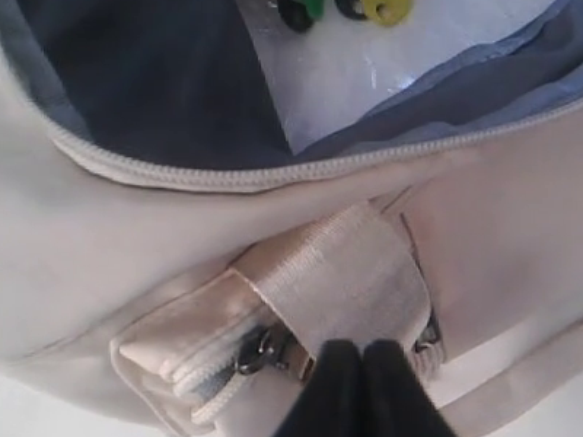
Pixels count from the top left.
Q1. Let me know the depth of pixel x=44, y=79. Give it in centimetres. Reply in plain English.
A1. The picture puts pixel x=44, y=79 at a depth of 16.9 cm.

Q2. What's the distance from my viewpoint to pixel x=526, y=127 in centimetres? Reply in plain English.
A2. The distance between the camera and pixel x=526, y=127 comes out to 16.4 cm.

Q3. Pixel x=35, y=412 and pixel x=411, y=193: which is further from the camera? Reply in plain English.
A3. Between pixel x=35, y=412 and pixel x=411, y=193, the greater distance from the camera belongs to pixel x=35, y=412.

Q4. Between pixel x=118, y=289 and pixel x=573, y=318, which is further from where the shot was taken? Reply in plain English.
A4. Of the two, pixel x=573, y=318 and pixel x=118, y=289, the farther is pixel x=573, y=318.

